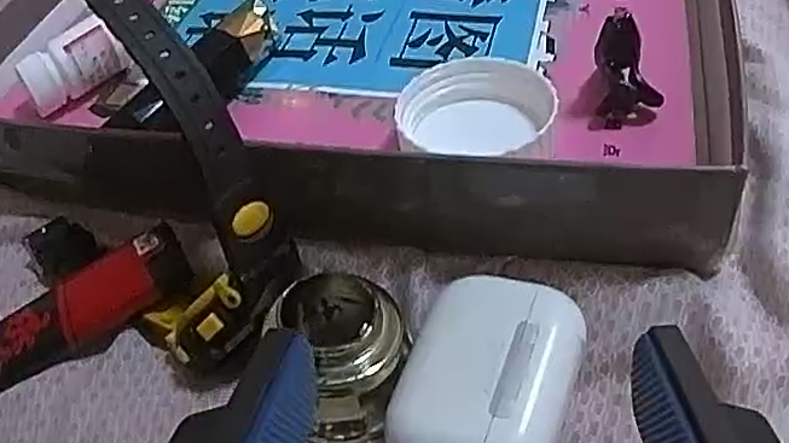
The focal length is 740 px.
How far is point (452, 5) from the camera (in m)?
0.31
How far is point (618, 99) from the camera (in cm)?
24.3
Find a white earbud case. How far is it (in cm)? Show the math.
Location: (487, 384)
Edge pixels: (407, 363), (568, 405)
Apparent size = √((568 - 407)² + (405 - 363)²) = 166 px
Actual size ≈ 4.2 cm
Distance from the camera = focal length × actual size / apparent size = 740 × 4.2 / 166 = 18.7 cm
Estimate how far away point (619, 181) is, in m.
0.19
